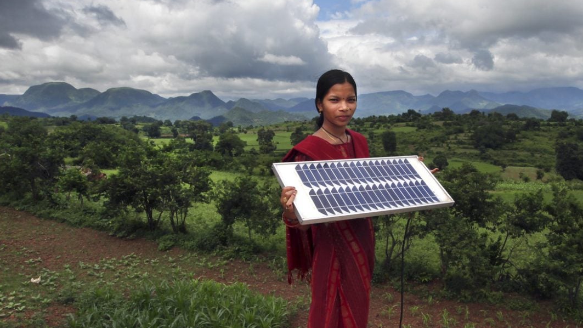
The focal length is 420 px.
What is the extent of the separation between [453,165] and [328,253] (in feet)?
24.7

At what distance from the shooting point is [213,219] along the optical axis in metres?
14.9

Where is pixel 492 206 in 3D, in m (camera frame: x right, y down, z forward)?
(3.82, 0.80, 7.71)

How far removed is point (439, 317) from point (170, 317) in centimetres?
413

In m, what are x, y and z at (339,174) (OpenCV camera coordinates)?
(0.34, 0.06, 2.85)

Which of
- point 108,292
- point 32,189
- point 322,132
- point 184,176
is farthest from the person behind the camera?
point 32,189

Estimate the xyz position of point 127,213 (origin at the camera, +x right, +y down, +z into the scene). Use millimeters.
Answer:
(-4584, 1358, 12805)

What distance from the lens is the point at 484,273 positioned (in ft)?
24.5

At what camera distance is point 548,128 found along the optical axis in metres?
73.1

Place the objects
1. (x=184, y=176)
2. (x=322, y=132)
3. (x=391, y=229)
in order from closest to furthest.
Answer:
(x=322, y=132) < (x=391, y=229) < (x=184, y=176)

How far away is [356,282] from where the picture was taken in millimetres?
3143

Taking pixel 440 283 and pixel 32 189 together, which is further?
pixel 32 189

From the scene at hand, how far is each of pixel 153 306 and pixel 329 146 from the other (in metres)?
4.67

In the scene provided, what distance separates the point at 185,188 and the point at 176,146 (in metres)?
2.30

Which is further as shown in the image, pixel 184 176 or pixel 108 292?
pixel 184 176

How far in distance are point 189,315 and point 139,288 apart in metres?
1.76

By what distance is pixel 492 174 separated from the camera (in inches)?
336

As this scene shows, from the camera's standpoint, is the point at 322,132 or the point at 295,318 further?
the point at 295,318

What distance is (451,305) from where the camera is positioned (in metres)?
7.38

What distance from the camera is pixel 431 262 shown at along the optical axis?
9497 mm

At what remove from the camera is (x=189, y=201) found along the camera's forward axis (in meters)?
11.8

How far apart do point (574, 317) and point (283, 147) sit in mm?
43905

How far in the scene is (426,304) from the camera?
7541mm
